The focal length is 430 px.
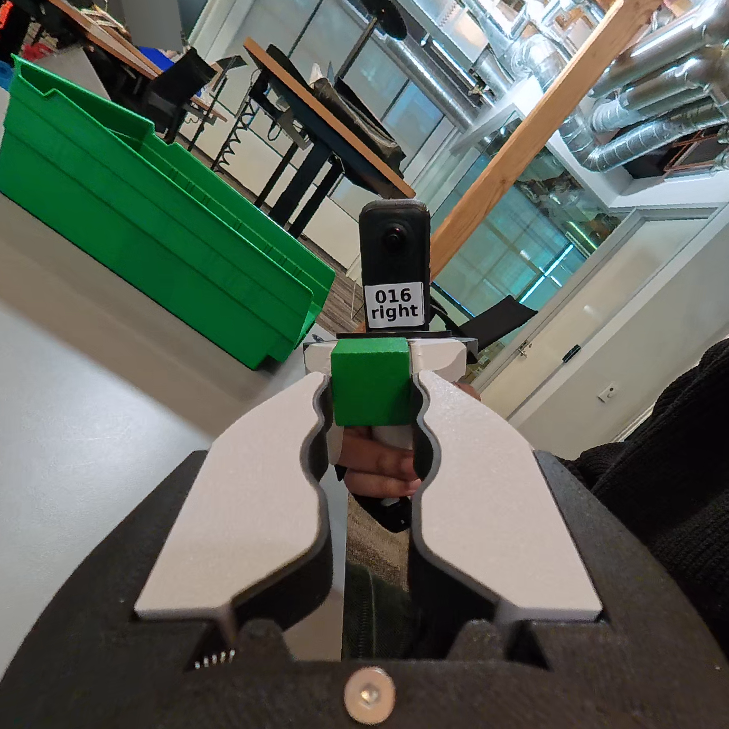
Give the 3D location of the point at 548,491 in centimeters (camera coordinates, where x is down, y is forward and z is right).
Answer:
(2.5, 7.9, 3.6)

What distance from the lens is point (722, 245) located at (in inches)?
106.41

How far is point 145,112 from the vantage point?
10.336ft

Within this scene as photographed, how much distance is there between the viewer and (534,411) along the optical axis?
3.069m

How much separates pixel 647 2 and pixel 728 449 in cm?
325.1

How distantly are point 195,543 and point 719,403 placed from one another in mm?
342

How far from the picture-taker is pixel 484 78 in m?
4.726

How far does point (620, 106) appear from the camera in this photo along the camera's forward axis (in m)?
3.067

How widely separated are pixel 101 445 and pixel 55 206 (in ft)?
0.874

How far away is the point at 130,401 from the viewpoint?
0.911 feet

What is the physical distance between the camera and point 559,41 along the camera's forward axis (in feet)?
11.424

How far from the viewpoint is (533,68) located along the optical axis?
11.822 feet

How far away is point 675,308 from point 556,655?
343.4 centimetres

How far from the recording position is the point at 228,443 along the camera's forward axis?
9.5 centimetres

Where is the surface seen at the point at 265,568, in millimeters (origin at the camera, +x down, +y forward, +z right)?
(34, 66, -16)

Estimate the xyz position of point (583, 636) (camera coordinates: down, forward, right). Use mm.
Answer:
(38, 54, 31)
